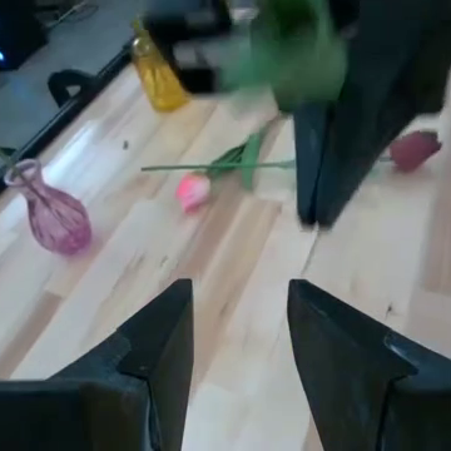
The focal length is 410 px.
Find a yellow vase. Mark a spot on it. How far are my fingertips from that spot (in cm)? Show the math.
Where the fingertips would meet: pixel (241, 300), depth ~ 11.0 cm
Yellow vase: pixel (167, 94), depth ~ 59.5 cm
Ahead = object depth - fingertip depth = 59.5 - 11.0 = 48.5 cm
Right of the fingertips ~ -6.3 cm
Down from the fingertips ~ -21.7 cm
Straight-line distance = sqrt(ahead**2 + right**2 + down**2) = sqrt(48.5**2 + (-6.3)**2 + (-21.7)**2) = 53.5 cm
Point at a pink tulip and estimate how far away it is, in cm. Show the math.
Pixel: (194, 183)
Opposite edges: (178, 198), (209, 181)
Size in pixels = sqrt((209 - 178)**2 + (198 - 181)**2) = 35 px
Real size ~ 3.9 cm
Distance = focal length * real size / size in pixels = 410 * 3.9 / 35 = 45.7 cm
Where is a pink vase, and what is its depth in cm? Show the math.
Pixel: (55, 211)
Opposite edges: (7, 171), (84, 248)
Size in pixels = sqrt((84 - 7)**2 + (248 - 171)**2) = 109 px
Real size ~ 11.2 cm
Distance = focal length * real size / size in pixels = 410 * 11.2 / 109 = 42.1 cm
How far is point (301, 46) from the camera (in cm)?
14.5
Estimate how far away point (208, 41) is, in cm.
19.1
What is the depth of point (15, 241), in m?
0.502
